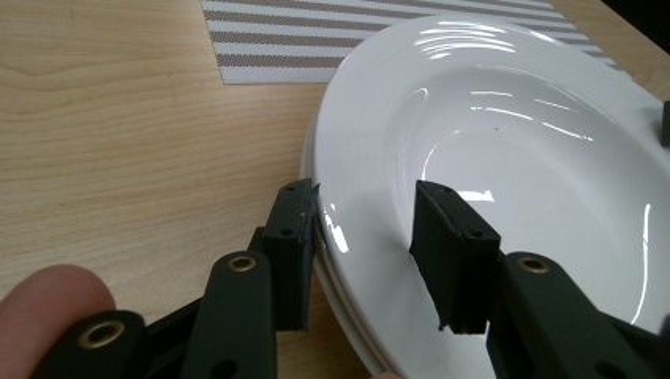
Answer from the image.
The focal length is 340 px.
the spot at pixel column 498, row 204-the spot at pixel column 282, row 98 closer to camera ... spot at pixel column 498, row 204
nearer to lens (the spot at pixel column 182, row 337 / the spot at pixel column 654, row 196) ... spot at pixel column 182, row 337
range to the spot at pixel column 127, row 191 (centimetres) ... 14.2
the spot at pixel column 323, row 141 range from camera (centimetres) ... 10.8
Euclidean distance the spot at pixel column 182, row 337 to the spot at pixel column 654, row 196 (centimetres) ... 22.4
